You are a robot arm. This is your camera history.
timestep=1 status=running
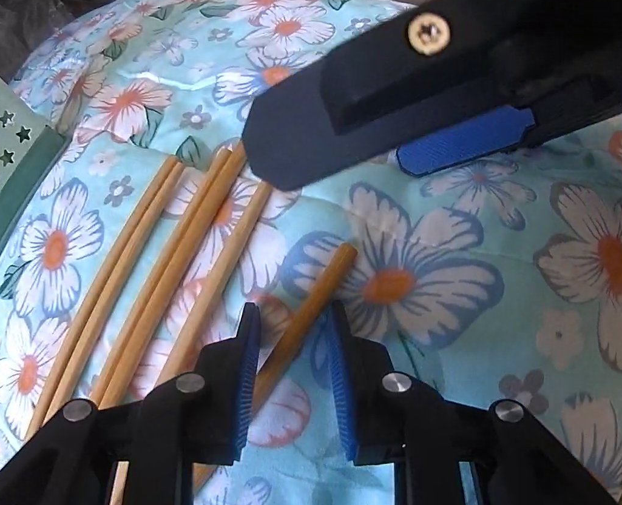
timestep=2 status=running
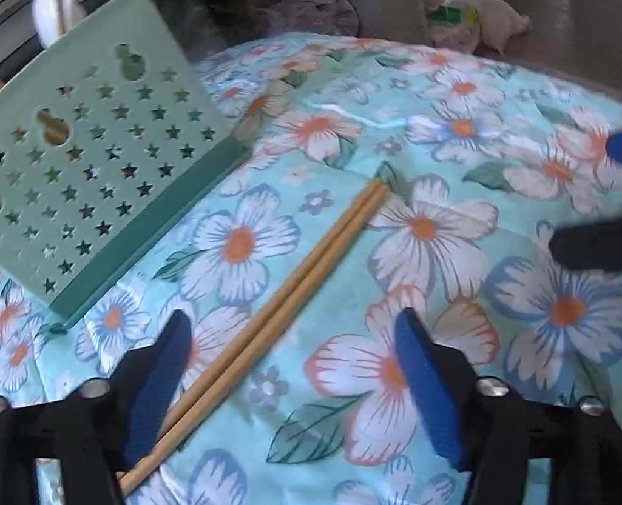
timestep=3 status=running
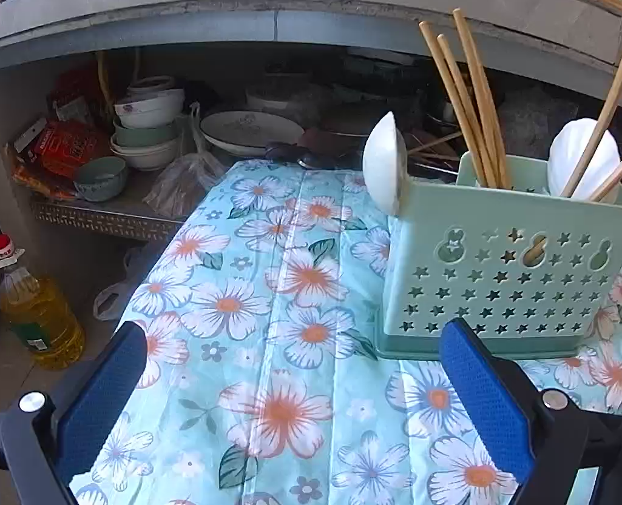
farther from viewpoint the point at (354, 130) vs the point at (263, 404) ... The point at (354, 130).
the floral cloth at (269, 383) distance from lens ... 239 mm.
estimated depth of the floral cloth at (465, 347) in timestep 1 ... 105 mm.
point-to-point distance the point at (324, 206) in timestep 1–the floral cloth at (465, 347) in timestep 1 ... 70 mm.
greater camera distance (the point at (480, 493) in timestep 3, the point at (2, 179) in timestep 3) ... The point at (2, 179) in timestep 3.
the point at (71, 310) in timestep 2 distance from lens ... 212 mm.
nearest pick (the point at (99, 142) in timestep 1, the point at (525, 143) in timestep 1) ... The point at (525, 143) in timestep 1.
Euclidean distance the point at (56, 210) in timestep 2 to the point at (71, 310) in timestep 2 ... 71 mm.
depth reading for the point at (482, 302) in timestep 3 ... 233 mm.
